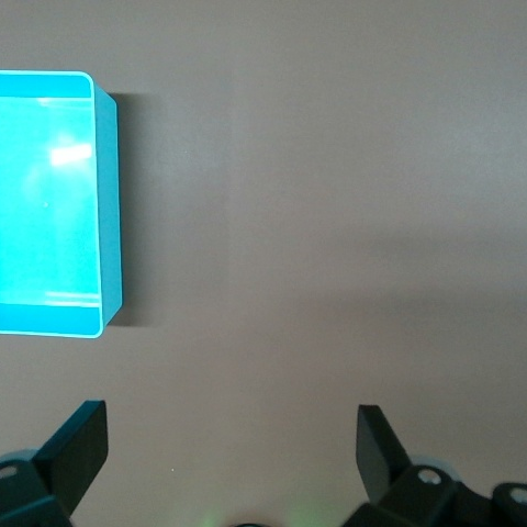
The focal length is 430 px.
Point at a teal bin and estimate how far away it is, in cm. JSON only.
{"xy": [12, 170], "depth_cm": 60.8}
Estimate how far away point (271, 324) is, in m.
0.638
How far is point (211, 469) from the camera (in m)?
0.685
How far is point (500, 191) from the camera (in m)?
0.593
